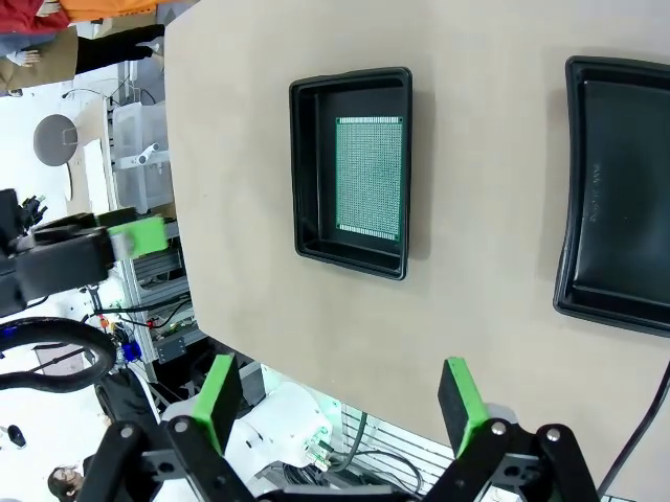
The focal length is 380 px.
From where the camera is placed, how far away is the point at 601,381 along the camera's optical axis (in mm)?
260

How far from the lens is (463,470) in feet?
0.247

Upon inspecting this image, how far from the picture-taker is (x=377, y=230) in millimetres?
377

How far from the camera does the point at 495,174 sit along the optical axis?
0.935 ft

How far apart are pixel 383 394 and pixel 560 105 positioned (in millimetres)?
365

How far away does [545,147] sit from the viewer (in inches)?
9.87

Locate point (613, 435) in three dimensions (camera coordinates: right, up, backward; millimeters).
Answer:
(267, -165, -256)

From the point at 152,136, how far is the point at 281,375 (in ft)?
4.250

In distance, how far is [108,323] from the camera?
160.0 cm

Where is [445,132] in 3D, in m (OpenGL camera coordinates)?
(0.097, 0.113, -0.302)

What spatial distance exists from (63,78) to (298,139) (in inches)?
87.37

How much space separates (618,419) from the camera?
0.252 m

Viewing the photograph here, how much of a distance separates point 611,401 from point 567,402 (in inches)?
1.76

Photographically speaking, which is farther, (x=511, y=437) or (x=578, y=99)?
(x=578, y=99)

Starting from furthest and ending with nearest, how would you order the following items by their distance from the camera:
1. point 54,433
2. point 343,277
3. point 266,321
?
point 54,433, point 266,321, point 343,277

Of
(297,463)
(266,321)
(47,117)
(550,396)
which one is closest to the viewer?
(550,396)

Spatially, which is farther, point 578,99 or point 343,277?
point 343,277

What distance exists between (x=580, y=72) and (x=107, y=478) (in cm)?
32.2

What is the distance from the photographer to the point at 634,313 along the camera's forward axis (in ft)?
0.700

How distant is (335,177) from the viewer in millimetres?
390

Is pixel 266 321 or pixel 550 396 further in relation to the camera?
pixel 266 321

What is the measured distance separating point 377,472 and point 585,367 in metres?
0.573

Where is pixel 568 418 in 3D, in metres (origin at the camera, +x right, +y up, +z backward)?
(0.226, -0.151, -0.287)
